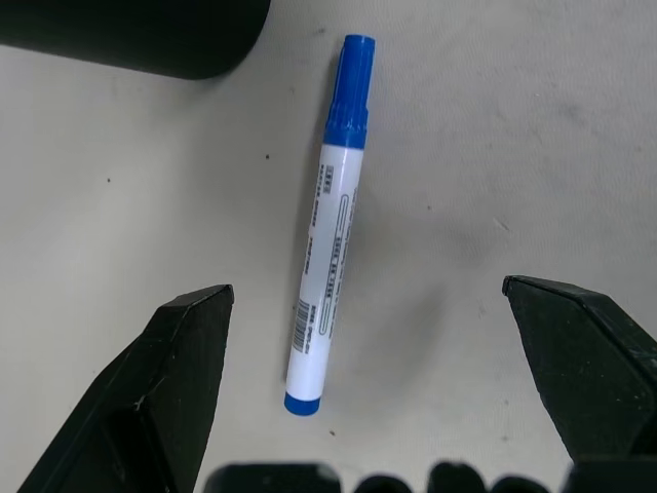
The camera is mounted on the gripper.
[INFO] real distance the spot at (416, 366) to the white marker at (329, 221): 58 millimetres.
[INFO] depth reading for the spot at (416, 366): 139 millimetres.
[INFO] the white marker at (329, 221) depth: 132 millimetres.
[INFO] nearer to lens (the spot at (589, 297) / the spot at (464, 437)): The spot at (589, 297).
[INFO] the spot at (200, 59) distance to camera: 126 millimetres.
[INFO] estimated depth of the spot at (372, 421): 150 millimetres.
